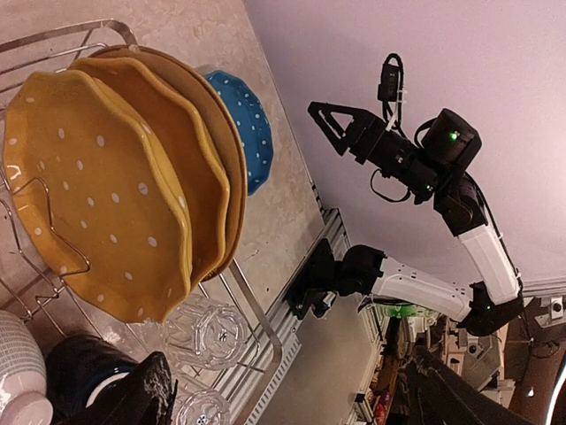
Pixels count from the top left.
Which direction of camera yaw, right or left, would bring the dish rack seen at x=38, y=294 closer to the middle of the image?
Left
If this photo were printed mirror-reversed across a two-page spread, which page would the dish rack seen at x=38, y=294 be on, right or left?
Right
